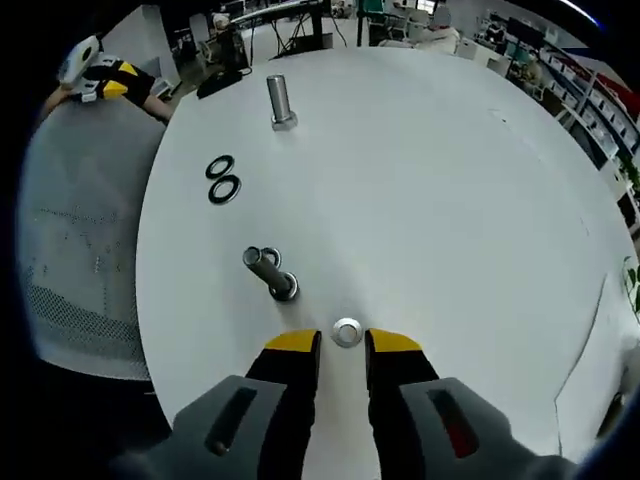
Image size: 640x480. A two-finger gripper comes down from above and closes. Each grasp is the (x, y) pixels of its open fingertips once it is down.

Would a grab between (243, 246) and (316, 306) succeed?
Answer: Yes

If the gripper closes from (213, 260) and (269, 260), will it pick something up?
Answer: No

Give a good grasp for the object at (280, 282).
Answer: [[251, 297], [290, 255]]

